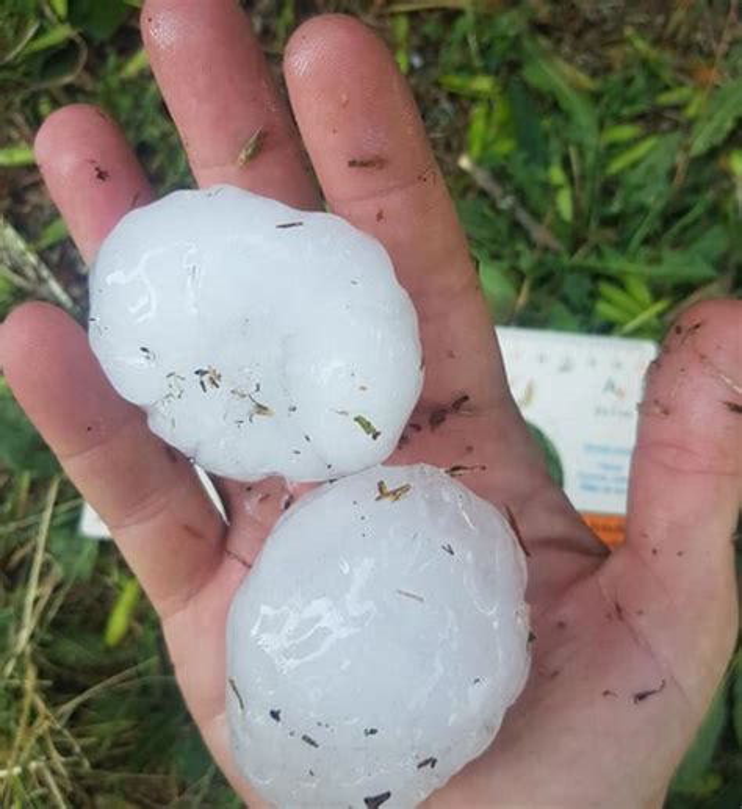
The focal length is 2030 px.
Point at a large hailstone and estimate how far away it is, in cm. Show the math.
Location: (374, 640)
Endpoints: (290, 806), (456, 484)
Size in the image = sqrt((456 - 290)**2 + (806 - 484)**2) = 362 px
Real size ~ 6.8 cm
Distance = focal length * real size / size in the image = 2030 * 6.8 / 362 = 38.1 cm
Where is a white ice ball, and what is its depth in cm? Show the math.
Location: (255, 334)
Endpoints: (99, 252), (406, 415)
Size in the image = sqrt((406 - 99)**2 + (415 - 252)**2) = 348 px
Real size ~ 6.7 cm
Distance = focal length * real size / size in the image = 2030 * 6.7 / 348 = 39.1 cm
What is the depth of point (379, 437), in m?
0.389
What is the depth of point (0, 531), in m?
0.508
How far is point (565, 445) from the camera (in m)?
0.506
